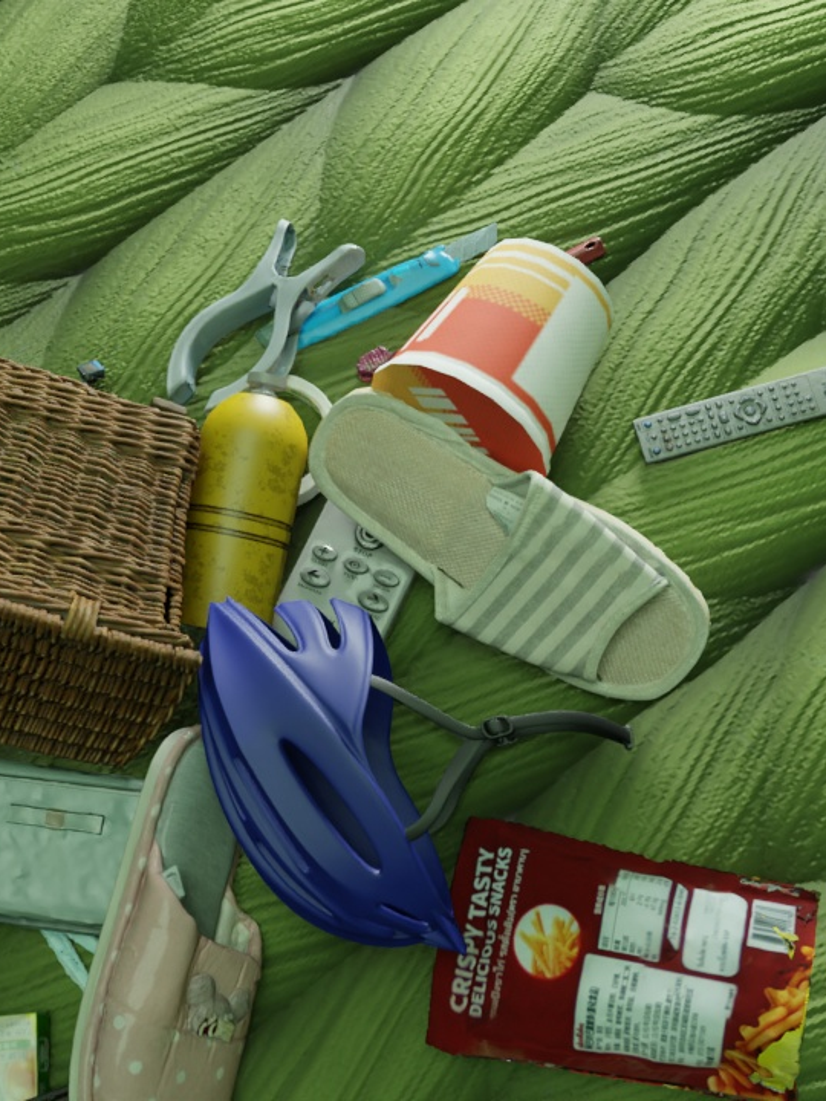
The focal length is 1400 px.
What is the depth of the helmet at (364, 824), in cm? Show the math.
Opposite edges: (209, 609), (628, 745)
True span across the view ≈ 25.1 cm
Apparent span = √((628 - 209)² + (745 - 609)²) = 441 px
Depth = focal length × true span / apparent span = 1400 × 25.1 / 441 = 79.7 cm
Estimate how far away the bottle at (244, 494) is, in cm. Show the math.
Opposite edges: (240, 390), (203, 628)
True span across the view ≈ 15.2 cm
Apparent span = √((240 - 203)² + (628 - 390)²) = 241 px
Depth = focal length × true span / apparent span = 1400 × 15.2 / 241 = 88.3 cm
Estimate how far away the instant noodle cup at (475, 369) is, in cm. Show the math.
Opposite edges: (594, 236), (472, 446)
True span across the view ≈ 15.4 cm
Apparent span = √((594 - 472)² + (446 - 236)²) = 243 px
Depth = focal length × true span / apparent span = 1400 × 15.4 / 243 = 88.7 cm
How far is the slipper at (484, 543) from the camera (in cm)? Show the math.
Opposite edges: (309, 447), (701, 657)
True span across the view ≈ 26.9 cm
Apparent span = √((701 - 309)² + (657 - 447)²) = 445 px
Depth = focal length × true span / apparent span = 1400 × 26.9 / 445 = 84.6 cm
